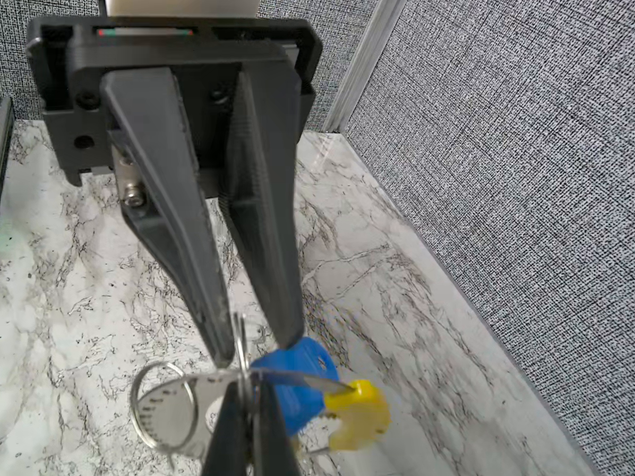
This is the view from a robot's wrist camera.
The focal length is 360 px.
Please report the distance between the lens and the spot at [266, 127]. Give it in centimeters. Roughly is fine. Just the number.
11
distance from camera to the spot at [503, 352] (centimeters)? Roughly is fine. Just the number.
64
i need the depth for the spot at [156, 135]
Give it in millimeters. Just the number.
91
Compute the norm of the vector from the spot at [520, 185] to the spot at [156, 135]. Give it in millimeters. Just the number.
665
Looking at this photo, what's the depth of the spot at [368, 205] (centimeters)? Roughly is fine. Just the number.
76
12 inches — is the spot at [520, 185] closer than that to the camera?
No.
